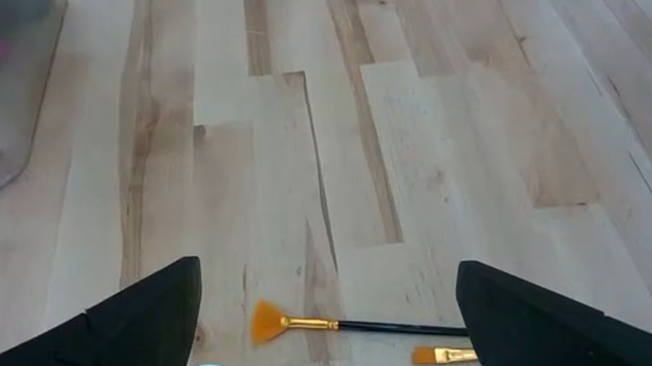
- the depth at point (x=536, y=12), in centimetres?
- Around 39.4 cm
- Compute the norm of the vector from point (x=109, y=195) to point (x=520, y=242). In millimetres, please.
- Around 266 mm
